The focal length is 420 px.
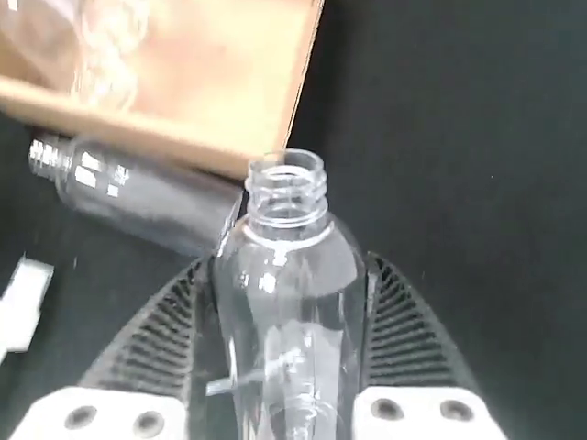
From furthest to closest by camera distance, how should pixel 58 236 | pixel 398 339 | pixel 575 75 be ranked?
pixel 575 75, pixel 58 236, pixel 398 339

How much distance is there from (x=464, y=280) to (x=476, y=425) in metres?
0.198

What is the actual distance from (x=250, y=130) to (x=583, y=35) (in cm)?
24.1

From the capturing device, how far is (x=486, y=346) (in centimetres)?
25.2

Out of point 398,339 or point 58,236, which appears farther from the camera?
point 58,236

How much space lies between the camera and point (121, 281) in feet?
0.775

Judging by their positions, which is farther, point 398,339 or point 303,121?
point 303,121

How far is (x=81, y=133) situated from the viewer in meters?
0.234

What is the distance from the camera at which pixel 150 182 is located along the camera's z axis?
215 mm

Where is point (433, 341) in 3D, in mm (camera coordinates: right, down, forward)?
(32, 28, 93)

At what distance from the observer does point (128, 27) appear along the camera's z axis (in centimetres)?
25.5

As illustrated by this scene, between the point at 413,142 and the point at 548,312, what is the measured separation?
13.4 centimetres

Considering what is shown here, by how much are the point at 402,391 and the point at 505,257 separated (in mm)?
215

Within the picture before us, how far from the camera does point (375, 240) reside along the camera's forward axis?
0.830 ft

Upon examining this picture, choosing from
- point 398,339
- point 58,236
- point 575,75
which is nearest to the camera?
point 398,339

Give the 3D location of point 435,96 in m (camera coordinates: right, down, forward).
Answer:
(0.095, -0.077, 0.270)

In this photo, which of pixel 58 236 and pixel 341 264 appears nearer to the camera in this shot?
pixel 341 264

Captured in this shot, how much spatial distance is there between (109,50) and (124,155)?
0.076 meters

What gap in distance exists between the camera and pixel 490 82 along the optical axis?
0.275 meters

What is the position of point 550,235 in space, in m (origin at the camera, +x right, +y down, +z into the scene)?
(0.166, 0.012, 0.265)

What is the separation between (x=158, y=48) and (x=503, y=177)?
9.12 inches

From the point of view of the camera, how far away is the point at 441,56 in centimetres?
27.4

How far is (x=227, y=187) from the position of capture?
22.5 centimetres
